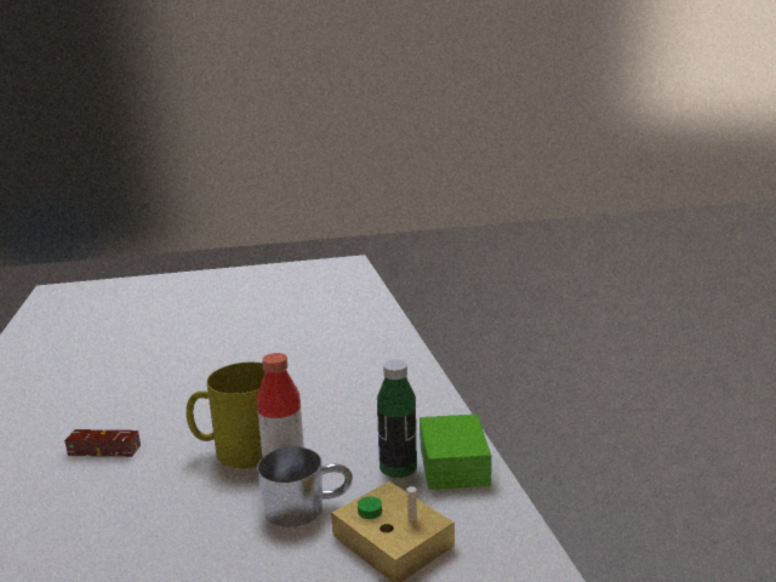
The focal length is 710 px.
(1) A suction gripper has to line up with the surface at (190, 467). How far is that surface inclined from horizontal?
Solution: 0°
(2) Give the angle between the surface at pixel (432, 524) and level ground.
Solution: 0°
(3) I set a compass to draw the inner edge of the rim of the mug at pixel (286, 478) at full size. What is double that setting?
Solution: 7.4 centimeters
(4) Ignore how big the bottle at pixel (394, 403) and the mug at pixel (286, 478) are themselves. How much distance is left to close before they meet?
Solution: 6.6 centimeters
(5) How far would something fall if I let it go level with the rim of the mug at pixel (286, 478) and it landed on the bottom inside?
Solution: 5.8 centimeters
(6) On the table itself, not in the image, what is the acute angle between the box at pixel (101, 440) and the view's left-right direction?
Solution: 4°
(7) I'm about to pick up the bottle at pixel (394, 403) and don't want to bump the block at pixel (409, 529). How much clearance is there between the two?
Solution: 5.2 centimeters
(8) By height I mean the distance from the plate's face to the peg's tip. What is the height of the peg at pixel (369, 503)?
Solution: 1.0 centimeters
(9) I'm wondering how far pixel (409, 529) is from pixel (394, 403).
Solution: 16.3 centimeters
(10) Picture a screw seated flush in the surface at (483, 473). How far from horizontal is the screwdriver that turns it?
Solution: 0°
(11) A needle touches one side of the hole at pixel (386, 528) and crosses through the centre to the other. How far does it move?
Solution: 1.6 centimeters
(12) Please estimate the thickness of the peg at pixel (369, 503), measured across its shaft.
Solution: 2.8 centimeters
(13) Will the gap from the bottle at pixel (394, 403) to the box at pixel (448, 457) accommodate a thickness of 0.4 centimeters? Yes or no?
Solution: yes
